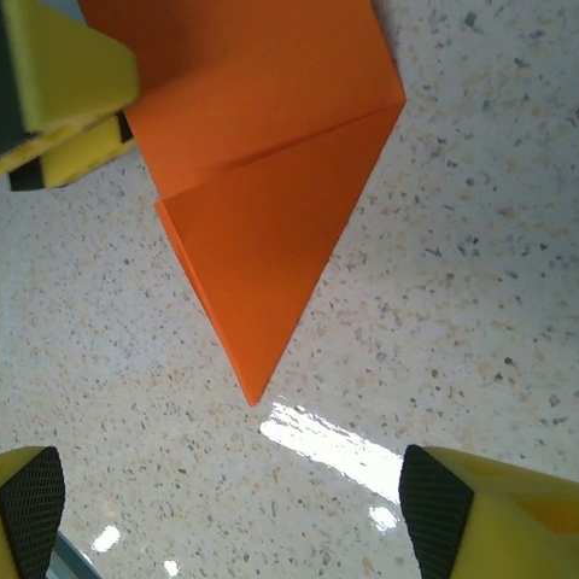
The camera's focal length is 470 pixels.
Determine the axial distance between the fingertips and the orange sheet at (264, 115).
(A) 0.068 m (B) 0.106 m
(B)
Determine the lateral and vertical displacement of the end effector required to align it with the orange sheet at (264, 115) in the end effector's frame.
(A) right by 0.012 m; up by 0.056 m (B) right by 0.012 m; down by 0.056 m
(A)
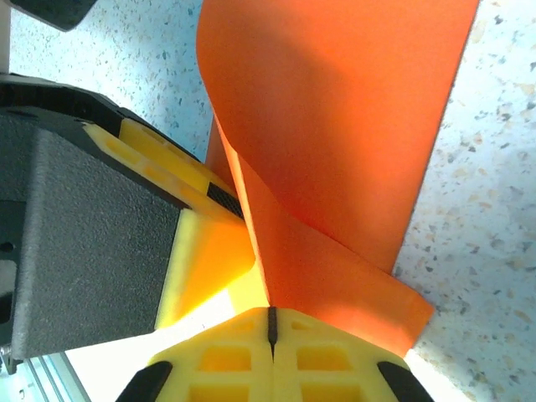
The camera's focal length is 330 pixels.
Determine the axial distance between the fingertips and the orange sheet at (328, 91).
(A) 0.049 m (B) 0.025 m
(A)
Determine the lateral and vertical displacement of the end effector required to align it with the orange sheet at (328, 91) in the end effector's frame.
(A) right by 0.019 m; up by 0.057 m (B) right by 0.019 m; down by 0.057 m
(A)
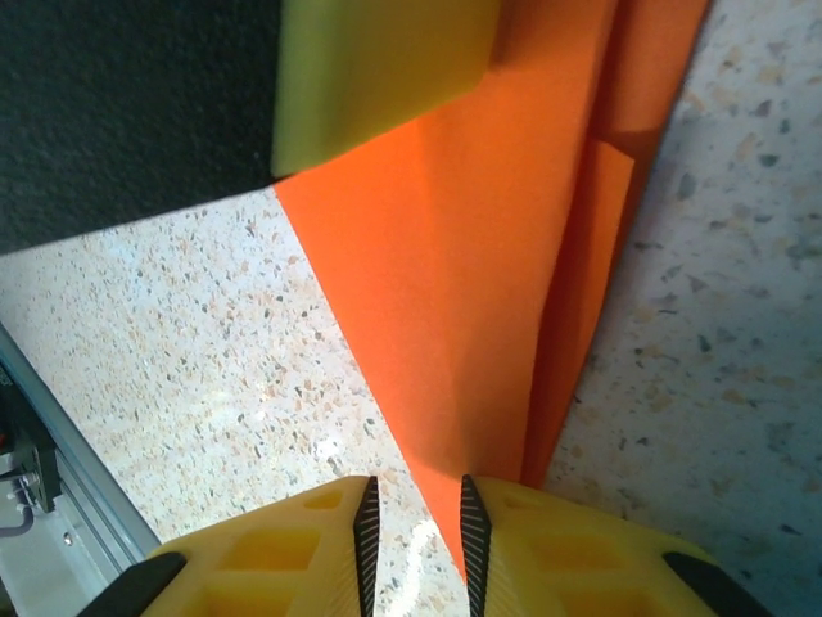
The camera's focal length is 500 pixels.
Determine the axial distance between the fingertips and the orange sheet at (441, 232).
0.018 m
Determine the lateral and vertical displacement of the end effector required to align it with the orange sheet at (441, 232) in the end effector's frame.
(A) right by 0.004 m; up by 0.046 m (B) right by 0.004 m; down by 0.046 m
(A)
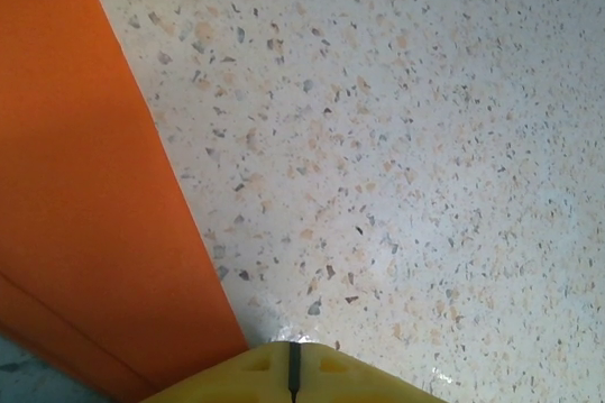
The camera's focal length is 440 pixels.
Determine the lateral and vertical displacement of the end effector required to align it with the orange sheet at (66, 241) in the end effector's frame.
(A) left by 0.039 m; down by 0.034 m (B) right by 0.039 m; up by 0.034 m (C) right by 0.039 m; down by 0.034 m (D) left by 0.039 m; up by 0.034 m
(D)
